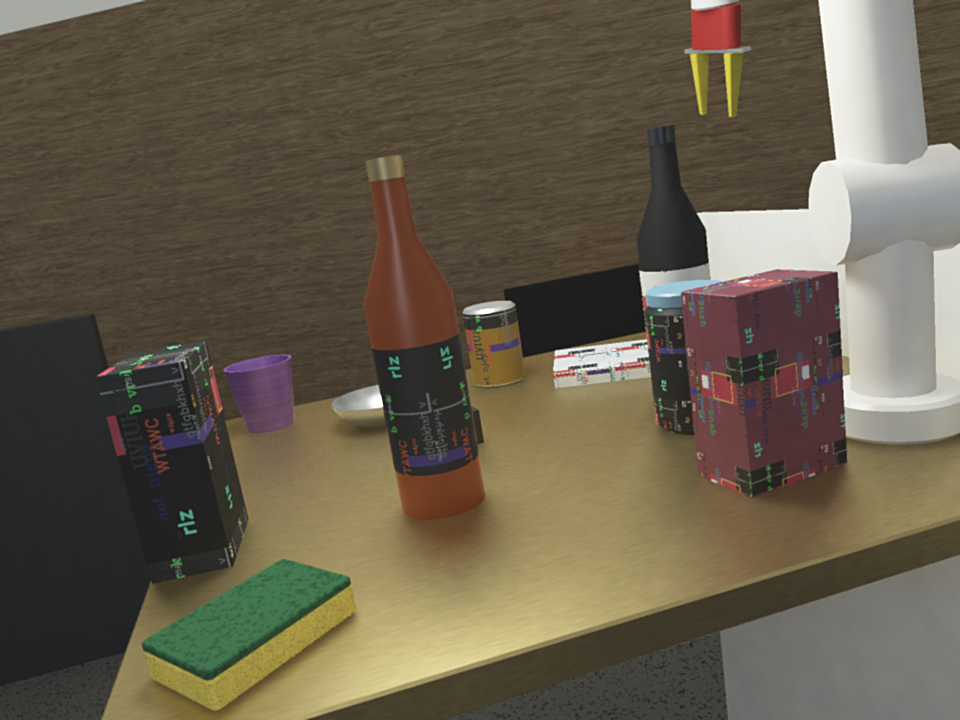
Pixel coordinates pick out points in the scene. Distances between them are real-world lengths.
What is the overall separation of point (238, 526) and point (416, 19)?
3740 millimetres

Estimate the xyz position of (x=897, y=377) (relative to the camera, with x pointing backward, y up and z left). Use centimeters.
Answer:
(-64.4, -1.5, -36.1)

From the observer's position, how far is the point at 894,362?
25.25 inches

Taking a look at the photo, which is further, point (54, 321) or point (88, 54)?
point (88, 54)

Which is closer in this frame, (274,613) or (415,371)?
(274,613)

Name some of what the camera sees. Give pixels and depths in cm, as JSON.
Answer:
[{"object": "box", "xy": [175, 459], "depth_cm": 58.0}, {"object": "can", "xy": [494, 344], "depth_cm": 101.0}]

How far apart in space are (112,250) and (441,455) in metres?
4.520

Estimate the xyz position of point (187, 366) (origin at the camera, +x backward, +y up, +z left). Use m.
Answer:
(-0.577, -0.005, 0.227)

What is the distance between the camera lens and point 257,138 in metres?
4.171

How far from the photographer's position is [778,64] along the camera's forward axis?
11.825 feet

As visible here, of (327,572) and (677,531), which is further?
(677,531)

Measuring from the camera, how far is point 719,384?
58.5 centimetres

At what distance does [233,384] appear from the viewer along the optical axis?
0.970 meters

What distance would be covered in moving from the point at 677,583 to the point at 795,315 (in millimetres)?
231

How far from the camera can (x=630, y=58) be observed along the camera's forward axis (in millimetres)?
3719

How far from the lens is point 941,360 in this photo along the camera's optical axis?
0.781 metres

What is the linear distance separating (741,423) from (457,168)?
3615 millimetres

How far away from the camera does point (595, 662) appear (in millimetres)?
451
